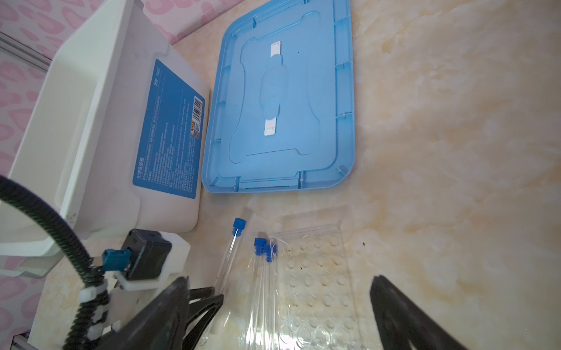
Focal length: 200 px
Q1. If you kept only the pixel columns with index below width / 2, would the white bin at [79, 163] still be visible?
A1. Yes.

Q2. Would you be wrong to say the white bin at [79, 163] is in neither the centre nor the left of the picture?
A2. Yes.

